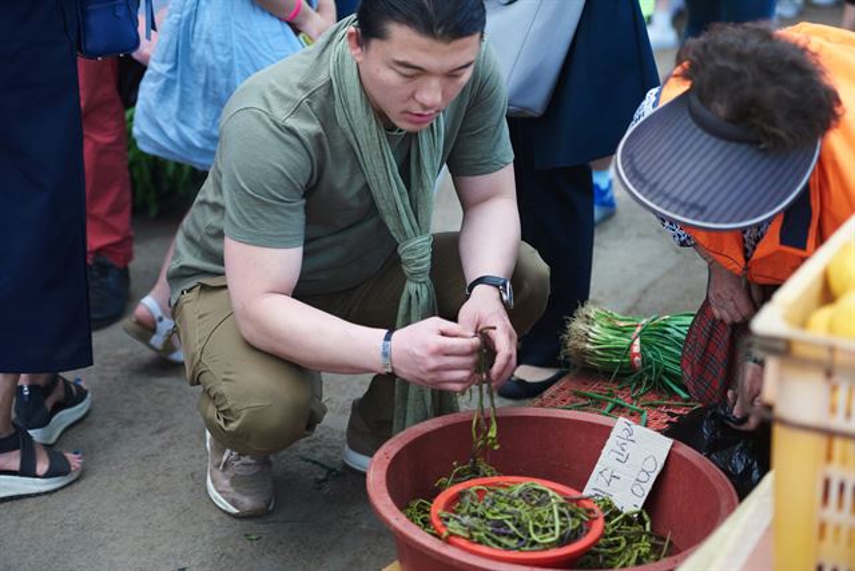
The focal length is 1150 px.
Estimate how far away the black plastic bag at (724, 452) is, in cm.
229.5
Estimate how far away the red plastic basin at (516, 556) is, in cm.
185.4
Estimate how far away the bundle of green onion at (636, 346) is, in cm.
301.8
